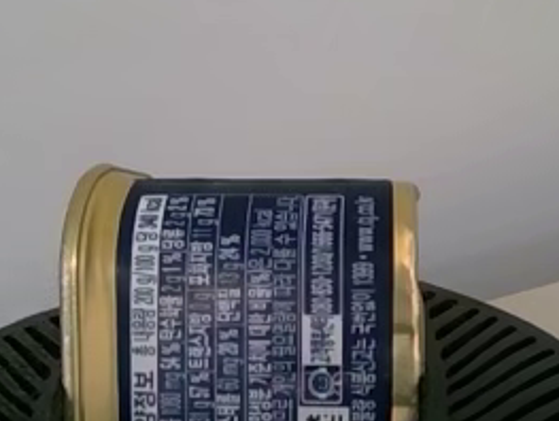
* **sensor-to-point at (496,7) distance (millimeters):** 322
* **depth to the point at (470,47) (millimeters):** 330
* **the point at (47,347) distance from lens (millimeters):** 117
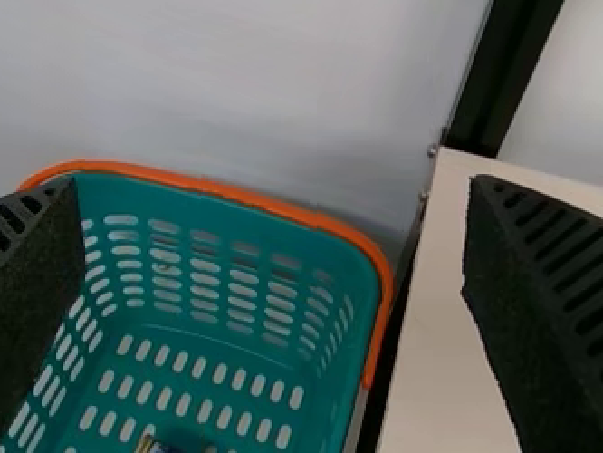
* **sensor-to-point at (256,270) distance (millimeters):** 580
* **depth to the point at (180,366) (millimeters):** 651
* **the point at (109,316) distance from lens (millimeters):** 645
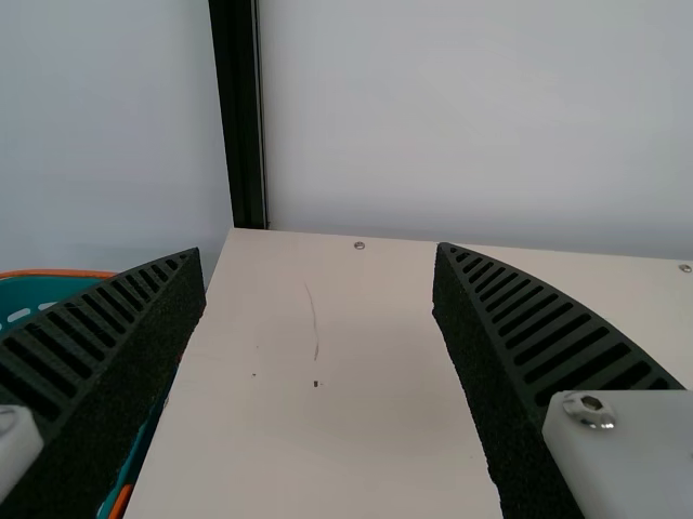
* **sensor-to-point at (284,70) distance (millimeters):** 463
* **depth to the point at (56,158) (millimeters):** 540
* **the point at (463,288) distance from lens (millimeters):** 108
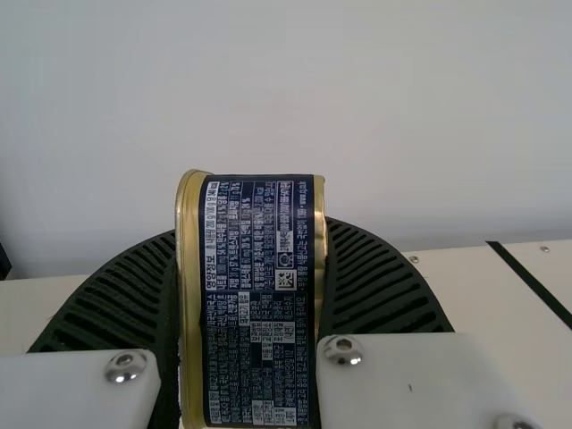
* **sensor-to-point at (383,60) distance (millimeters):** 402
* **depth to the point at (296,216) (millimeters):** 104
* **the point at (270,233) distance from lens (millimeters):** 104
